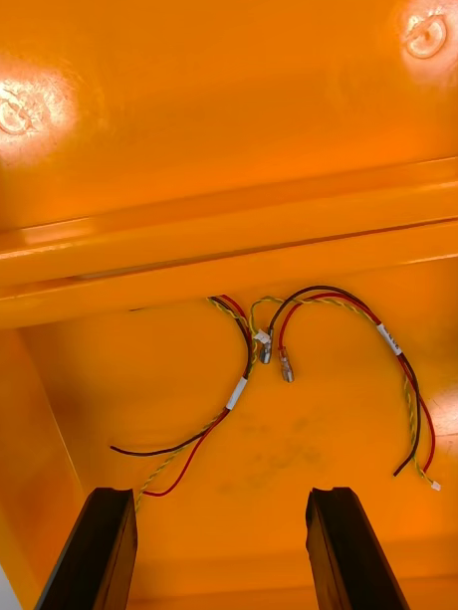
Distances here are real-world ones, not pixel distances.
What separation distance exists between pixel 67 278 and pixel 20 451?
12.7 cm

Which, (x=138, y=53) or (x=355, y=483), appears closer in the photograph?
(x=138, y=53)

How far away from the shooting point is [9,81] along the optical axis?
0.637ft

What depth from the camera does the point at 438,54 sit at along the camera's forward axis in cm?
18.8

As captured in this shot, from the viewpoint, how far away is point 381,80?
0.192 m

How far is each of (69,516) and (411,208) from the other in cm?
28.2

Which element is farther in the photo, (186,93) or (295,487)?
(295,487)

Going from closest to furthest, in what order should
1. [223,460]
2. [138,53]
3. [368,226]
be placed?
[368,226]
[138,53]
[223,460]

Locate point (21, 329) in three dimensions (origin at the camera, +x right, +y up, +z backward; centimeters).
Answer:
(-12.8, -1.5, -23.9)

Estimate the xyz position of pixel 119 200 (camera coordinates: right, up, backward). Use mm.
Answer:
(-59, 57, -213)

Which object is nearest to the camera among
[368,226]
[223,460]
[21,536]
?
[368,226]

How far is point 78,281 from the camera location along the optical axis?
164 mm

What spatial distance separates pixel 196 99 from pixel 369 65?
8.5cm

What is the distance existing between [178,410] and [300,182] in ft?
0.519

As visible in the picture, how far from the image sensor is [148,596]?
0.318 m

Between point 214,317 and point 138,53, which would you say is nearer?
point 138,53

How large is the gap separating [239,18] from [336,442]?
0.249 metres

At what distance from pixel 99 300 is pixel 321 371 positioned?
5.69 inches

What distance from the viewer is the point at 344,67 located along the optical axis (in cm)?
19.0

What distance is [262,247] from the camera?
0.158 metres

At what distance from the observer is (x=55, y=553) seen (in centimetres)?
24.4

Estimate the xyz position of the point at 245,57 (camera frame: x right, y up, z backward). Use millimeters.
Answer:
(8, 120, -189)

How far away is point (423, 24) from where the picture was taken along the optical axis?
18.4 centimetres
